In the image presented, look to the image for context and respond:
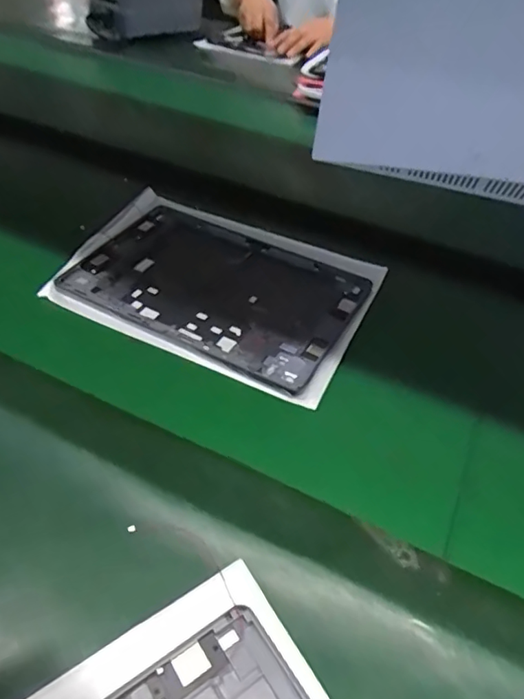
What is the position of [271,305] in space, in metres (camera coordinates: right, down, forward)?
(0.009, -0.041, 0.500)

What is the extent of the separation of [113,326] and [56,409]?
104 millimetres

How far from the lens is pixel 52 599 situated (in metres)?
0.310

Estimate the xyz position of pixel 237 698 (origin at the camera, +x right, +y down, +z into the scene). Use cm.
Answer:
(-1.2, 17.8, 27.4)

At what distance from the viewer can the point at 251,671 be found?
28.3 centimetres

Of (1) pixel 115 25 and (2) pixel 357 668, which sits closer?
(2) pixel 357 668

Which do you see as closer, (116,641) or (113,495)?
(116,641)

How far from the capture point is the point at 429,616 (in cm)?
30.7

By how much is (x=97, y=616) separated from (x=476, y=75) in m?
0.495

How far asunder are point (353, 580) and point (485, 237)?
2.389 ft

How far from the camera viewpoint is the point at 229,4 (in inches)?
50.02

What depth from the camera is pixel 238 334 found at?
1.525 ft

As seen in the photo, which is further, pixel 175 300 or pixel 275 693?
pixel 175 300

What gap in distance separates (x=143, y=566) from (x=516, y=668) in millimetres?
215

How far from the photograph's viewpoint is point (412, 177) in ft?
1.541

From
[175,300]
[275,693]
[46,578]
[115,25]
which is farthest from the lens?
[115,25]

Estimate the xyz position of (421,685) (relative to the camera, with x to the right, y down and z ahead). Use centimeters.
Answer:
(8.4, 17.8, 28.5)

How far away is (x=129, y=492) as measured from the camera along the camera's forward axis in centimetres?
34.4

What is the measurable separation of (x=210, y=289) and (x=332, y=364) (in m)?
0.139

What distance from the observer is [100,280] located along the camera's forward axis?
1.643 ft

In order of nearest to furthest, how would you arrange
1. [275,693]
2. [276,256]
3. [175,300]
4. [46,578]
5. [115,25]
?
[275,693]
[46,578]
[175,300]
[276,256]
[115,25]

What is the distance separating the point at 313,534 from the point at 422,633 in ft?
0.261

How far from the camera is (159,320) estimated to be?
18.56 inches
